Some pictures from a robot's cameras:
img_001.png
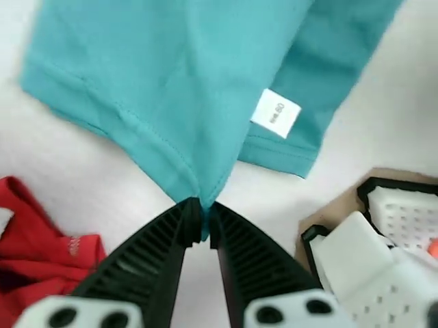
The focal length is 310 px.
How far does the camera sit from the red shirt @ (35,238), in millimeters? 200 millimeters
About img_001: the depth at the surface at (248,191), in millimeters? 215 millimeters
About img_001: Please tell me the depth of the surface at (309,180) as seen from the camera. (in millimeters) 215 millimeters
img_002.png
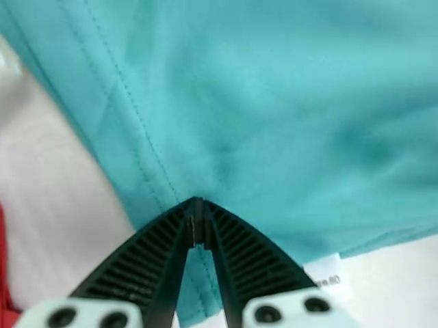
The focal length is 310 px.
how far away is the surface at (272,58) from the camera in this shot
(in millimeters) 107 millimeters
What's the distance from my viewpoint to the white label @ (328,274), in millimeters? 129 millimeters
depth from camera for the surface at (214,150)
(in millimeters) 115 millimeters
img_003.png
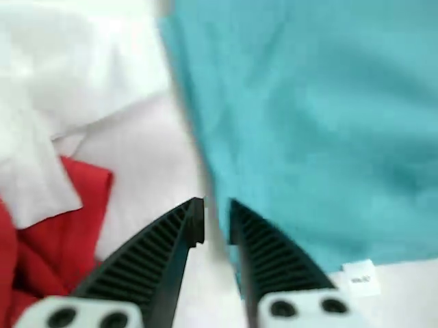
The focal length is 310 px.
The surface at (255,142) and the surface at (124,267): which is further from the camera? The surface at (255,142)
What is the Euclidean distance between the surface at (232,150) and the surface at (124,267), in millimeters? 80 millimeters
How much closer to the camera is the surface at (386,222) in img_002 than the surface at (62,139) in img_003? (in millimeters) 31 millimeters
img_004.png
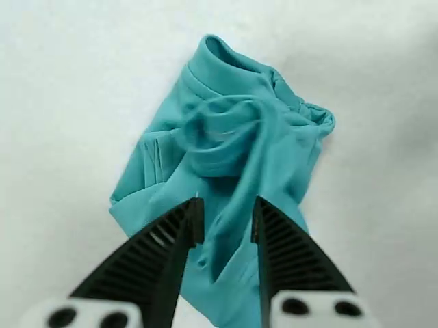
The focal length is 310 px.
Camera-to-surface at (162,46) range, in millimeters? 209 millimeters
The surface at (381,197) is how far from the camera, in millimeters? 212 millimeters
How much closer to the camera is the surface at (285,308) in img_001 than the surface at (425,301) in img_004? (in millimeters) 149 millimeters
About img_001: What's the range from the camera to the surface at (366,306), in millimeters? 172 millimeters
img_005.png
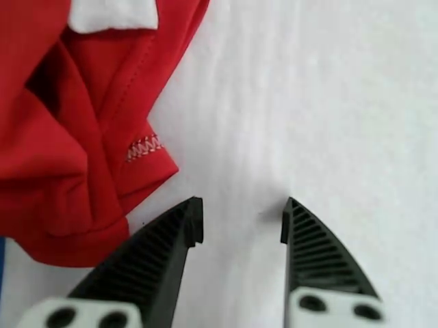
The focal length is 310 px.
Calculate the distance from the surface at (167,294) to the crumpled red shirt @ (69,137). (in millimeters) 59 millimeters
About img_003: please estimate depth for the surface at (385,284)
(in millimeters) 162 millimeters
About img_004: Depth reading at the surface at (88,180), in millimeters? 238 millimeters
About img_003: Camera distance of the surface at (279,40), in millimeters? 144 millimeters
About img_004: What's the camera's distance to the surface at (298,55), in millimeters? 200 millimeters
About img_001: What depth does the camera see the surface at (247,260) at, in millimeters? 94 millimeters
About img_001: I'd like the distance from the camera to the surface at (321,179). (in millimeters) 215 millimeters
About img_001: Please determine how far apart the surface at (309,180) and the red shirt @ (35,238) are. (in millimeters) 186 millimeters
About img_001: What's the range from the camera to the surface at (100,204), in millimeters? 210 millimeters
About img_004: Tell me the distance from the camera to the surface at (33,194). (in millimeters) 247 millimeters
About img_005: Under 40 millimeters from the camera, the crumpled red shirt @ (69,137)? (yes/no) No
